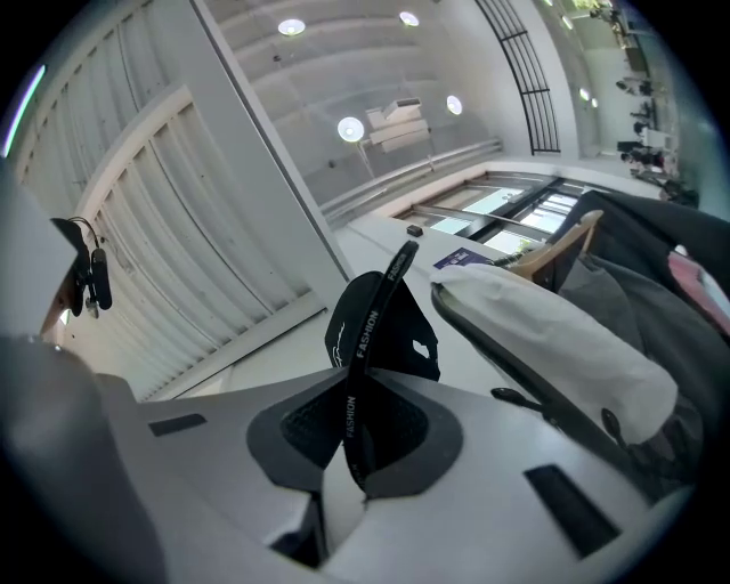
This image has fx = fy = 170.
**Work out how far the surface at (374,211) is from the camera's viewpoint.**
About 3.32 metres

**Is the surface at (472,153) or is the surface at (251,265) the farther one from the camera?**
The surface at (472,153)

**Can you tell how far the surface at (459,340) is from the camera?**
About 0.75 metres

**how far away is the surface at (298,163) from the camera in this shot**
About 3.42 metres

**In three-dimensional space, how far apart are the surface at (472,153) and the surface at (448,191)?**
About 1.64 metres

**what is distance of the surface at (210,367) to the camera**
About 1.31 metres

